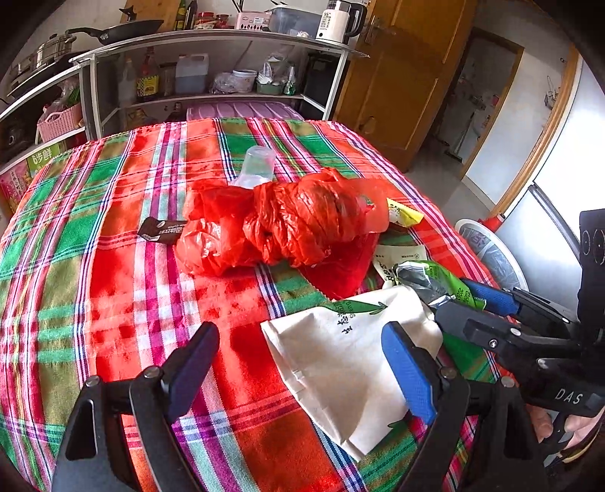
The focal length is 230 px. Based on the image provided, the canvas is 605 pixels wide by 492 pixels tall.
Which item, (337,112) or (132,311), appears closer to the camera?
(132,311)

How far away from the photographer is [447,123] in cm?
231.7

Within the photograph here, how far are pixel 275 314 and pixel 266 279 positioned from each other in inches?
0.99

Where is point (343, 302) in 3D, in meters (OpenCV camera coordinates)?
(0.023, 0.021, 0.116)

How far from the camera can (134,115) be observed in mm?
768

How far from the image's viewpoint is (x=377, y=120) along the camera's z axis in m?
1.123

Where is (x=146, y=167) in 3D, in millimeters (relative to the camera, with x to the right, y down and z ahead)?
(-168, -103, 201)

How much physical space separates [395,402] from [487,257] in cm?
51.0

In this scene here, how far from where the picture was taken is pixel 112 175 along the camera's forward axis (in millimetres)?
188

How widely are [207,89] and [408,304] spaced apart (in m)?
1.231

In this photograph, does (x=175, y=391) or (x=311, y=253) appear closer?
(x=175, y=391)

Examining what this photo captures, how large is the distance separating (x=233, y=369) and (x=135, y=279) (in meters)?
0.088

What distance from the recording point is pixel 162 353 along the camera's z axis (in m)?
0.106

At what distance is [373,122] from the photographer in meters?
1.129

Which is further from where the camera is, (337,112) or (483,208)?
(483,208)

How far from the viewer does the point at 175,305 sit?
0.125 meters

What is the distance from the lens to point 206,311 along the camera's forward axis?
0.128 m

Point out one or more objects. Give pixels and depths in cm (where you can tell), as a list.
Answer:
- plaid tablecloth (95, 265)
- white paper bag (348, 356): 10.9 cm
- clear plastic cup (257, 163)
- small dark wrapper (161, 231): 14.8 cm
